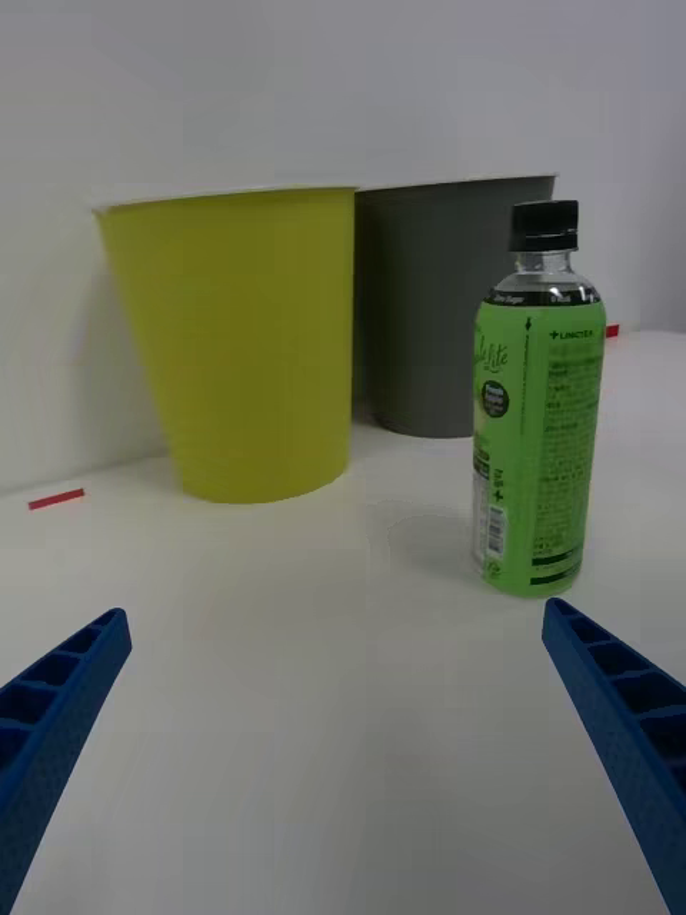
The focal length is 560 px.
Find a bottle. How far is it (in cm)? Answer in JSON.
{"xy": [539, 350], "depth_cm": 26.1}
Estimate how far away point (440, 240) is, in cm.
46.1
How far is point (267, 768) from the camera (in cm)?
23.5
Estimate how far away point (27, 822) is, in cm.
9.5
